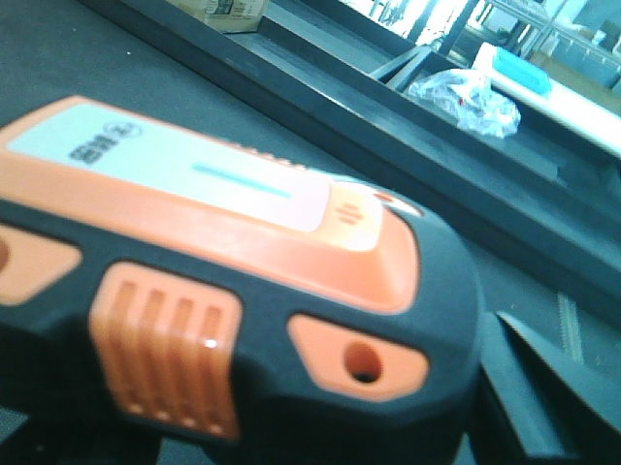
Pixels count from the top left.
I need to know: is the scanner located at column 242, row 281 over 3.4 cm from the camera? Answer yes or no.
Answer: yes
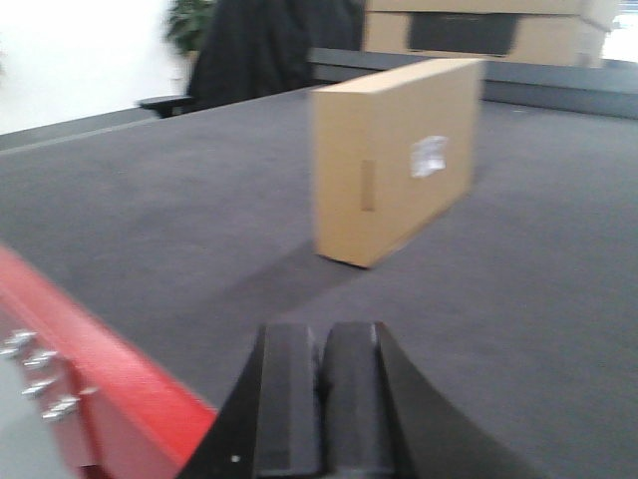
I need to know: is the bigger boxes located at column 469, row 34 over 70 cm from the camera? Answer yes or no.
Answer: yes
